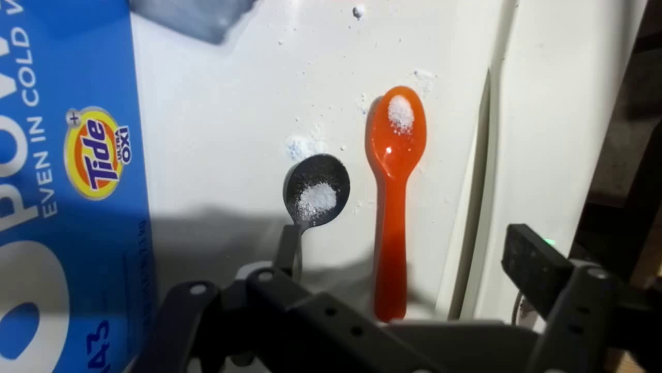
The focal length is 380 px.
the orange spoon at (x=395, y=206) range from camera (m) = 0.24
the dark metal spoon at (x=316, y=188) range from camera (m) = 0.24
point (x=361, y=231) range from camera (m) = 0.25
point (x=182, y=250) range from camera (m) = 0.26
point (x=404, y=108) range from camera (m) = 0.22
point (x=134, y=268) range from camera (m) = 0.23
